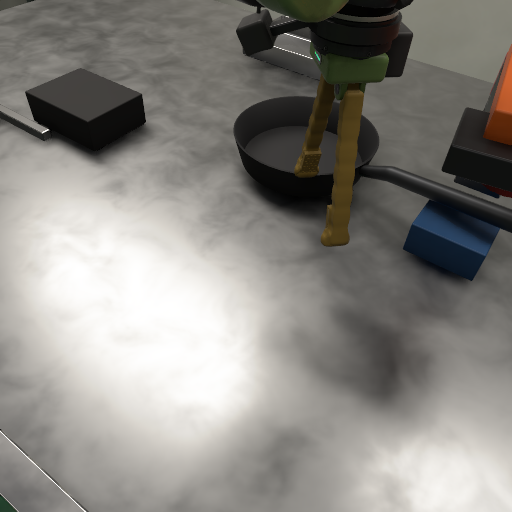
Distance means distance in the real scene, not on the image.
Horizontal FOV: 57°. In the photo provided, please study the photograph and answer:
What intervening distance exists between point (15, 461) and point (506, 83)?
1.469 feet

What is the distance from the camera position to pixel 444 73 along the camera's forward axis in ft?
2.814

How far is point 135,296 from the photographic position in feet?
1.544

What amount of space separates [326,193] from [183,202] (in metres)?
0.177

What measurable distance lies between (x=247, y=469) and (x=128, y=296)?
205 millimetres

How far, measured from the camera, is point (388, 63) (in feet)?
1.221

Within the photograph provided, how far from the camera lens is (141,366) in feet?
1.366

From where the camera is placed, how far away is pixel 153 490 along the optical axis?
346 mm

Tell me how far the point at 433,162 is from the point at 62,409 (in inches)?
21.71

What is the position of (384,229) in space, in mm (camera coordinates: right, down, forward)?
(152, -31, 555)

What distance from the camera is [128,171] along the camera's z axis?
0.614m

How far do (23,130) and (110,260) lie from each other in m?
0.305

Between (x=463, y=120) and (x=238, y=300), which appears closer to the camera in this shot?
(x=463, y=120)

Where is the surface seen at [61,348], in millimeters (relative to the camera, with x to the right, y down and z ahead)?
(-176, 84, 426)

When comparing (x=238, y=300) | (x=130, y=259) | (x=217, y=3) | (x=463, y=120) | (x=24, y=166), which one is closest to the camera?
(x=463, y=120)

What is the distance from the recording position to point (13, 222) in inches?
21.18

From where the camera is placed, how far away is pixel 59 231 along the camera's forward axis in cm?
53.1

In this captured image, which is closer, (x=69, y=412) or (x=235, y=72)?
(x=69, y=412)

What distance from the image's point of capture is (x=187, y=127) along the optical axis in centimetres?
69.4

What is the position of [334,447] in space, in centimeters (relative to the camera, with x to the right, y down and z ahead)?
(6.2, 15.2, 37.3)

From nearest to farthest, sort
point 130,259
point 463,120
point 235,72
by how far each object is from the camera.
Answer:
1. point 463,120
2. point 130,259
3. point 235,72

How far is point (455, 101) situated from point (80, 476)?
0.762m

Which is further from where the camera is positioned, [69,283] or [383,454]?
[69,283]
